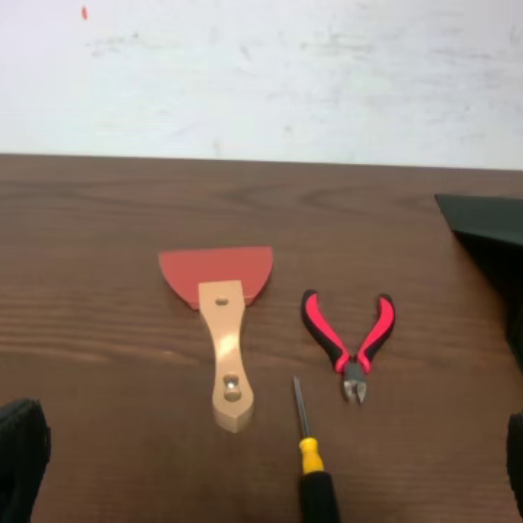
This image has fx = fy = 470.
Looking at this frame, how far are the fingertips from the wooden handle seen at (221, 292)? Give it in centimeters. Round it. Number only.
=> 27
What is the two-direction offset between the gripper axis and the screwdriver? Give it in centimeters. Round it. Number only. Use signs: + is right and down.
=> (2, 14)
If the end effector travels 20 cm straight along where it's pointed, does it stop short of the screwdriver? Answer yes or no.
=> no
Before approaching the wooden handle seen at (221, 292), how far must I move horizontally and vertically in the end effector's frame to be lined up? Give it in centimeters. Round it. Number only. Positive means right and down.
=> (-5, 11)
